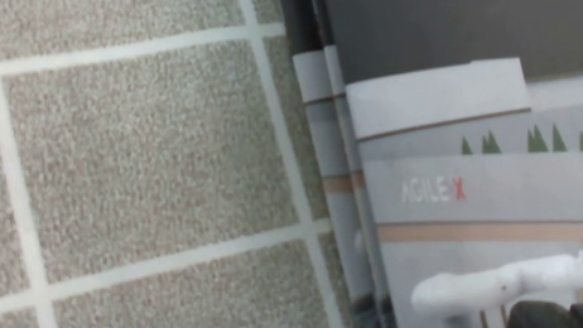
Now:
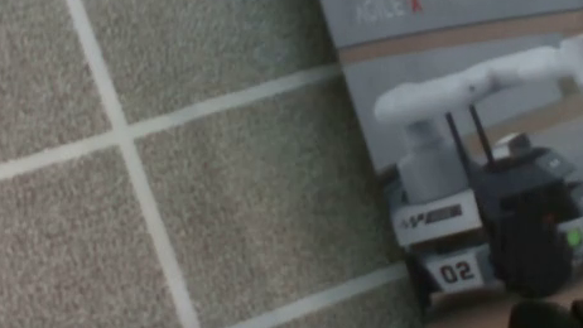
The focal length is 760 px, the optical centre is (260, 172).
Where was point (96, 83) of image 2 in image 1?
[19, 235]
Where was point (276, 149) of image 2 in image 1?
[207, 321]
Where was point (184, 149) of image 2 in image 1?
[107, 315]
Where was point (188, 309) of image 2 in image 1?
out of view
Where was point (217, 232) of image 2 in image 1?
out of view
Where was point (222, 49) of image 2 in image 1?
[162, 206]
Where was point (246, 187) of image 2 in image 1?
out of view
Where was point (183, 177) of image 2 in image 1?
out of view
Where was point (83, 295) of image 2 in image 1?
out of view
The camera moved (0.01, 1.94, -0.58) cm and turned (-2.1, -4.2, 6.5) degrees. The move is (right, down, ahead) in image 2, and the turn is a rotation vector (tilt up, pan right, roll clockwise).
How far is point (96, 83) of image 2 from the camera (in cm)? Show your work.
In image 1: (19, 235)
Lens distortion: small
With the camera's turn undone = (19, 235) rotated by (2.1, 4.2, -6.5) degrees = (86, 229)
Shift in y = 229 - 83 = 146 px
Pixels from centre = 229 - 172 = 57 px
Depth = (focal length · move down - pixels from centre · move ahead) / shift = (760 · 1.94 - 57 · (-0.58)) / 146 = (1474.4 - (-33.06)) / 146 = 1507.46 / 146 = 10.3 cm
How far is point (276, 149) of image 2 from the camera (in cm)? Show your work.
In image 1: (207, 321)
Lens distortion: small
With the camera's turn undone = (207, 321) rotated by (2.1, 4.2, -6.5) degrees = (278, 294)
Shift in y = 294 - 149 = 145 px
Pixels from centre = 294 - 172 = 122 px
Depth = (focal length · move down - pixels from centre · move ahead) / shift = (760 · 1.94 - 122 · (-0.58)) / 145 = (1474.4 - (-70.76)) / 145 = 1545.16 / 145 = 10.7 cm
